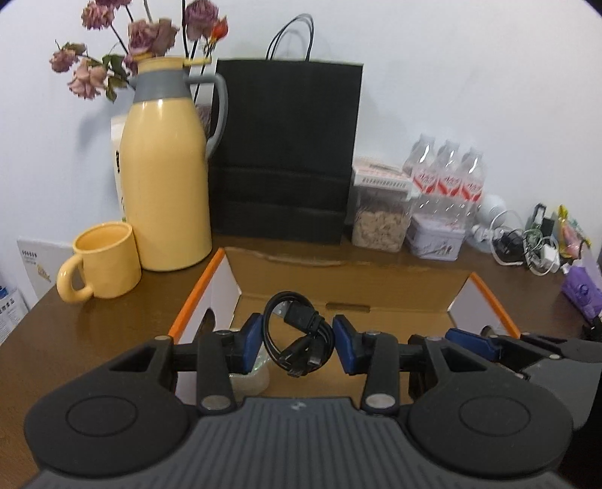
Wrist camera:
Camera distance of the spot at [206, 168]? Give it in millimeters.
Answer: Approx. 391 mm.
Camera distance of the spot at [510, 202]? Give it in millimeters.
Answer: Approx. 566 mm.
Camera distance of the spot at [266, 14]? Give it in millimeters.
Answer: Approx. 414 mm.
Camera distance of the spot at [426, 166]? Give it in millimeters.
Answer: Approx. 521 mm.
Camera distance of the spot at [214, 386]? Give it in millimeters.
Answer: Approx. 66 mm.
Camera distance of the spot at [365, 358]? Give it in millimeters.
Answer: Approx. 99 mm.
